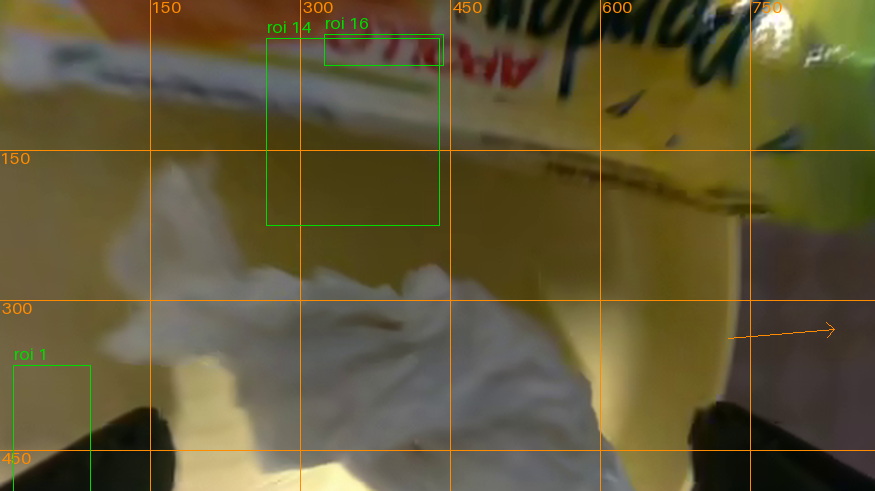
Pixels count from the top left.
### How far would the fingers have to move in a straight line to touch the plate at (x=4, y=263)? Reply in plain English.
The gap is 7.3 centimeters.

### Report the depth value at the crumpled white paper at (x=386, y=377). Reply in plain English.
The camera is 8.3 centimeters from the crumpled white paper at (x=386, y=377).

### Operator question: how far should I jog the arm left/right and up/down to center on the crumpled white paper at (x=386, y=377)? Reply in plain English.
0.5 centimeters left and 1.7 centimeters up.

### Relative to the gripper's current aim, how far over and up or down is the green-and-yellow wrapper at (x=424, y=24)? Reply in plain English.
Move the gripper 0.0 centimeters right and 6.0 centimeters up.

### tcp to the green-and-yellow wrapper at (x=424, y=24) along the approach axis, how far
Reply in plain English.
2.2 centimeters or so.

